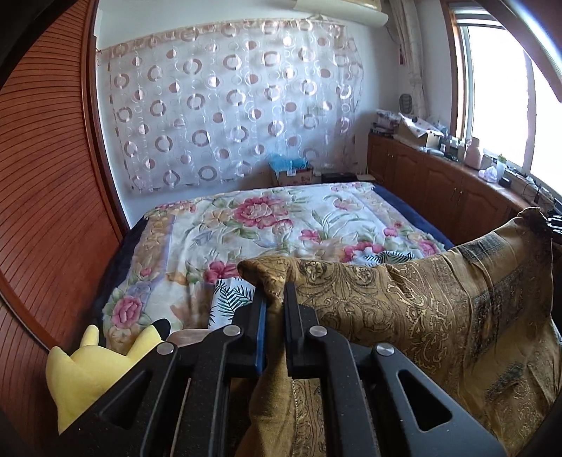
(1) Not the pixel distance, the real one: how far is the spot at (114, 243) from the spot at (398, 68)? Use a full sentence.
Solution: Going straight from the spot at (114, 243) to the spot at (398, 68) covers 8.8 ft.
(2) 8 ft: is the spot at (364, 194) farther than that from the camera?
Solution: No
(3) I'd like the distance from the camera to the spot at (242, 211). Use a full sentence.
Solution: Along the camera's viewing axis, the spot at (242, 211) is 3.4 ft out.
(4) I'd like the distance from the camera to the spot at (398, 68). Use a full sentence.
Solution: The distance between the camera and the spot at (398, 68) comes out to 4.6 ft.
